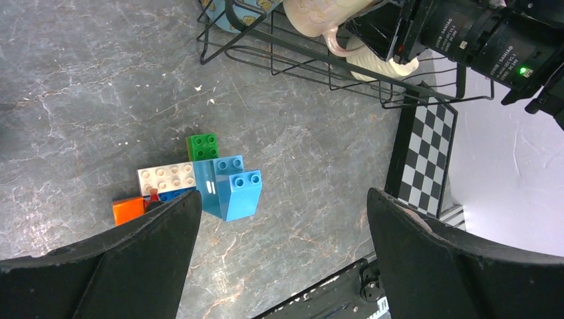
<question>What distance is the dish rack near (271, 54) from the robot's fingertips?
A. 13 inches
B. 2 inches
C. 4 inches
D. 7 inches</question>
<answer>A.</answer>
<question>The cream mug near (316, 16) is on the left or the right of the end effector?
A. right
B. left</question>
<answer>A.</answer>
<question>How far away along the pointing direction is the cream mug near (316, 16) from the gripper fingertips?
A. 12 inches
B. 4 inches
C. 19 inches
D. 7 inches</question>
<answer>A.</answer>
